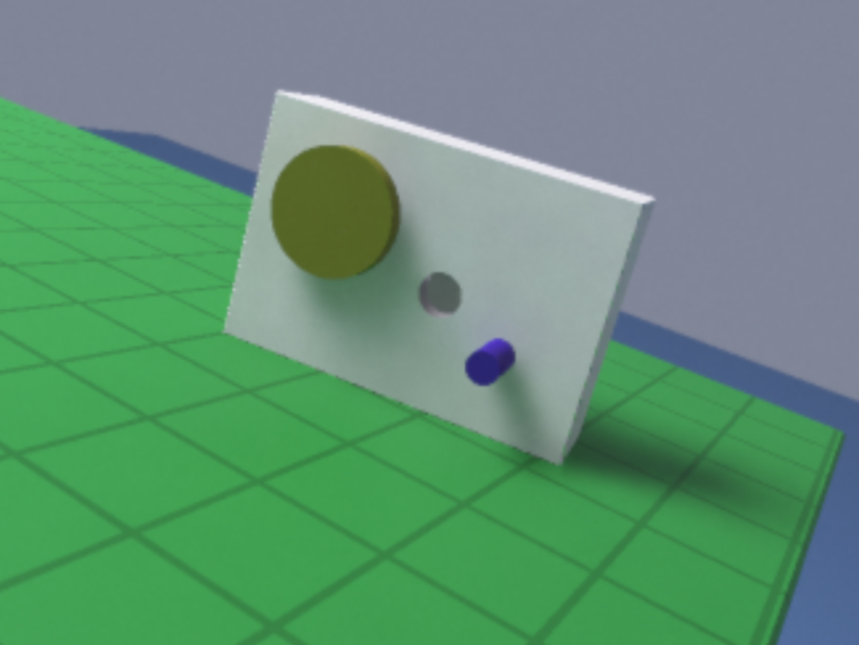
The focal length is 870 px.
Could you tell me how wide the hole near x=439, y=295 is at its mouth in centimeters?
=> 1.5
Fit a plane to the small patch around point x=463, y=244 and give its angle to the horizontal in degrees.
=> 90
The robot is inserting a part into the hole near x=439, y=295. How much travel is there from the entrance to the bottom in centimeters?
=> 0.8
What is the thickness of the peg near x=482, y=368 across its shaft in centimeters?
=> 1.1
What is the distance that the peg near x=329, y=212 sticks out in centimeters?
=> 0.7
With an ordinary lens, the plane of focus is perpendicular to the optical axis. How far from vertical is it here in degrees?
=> 16
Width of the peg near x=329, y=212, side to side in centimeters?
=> 4.3
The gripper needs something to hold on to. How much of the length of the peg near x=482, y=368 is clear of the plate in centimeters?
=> 1.8
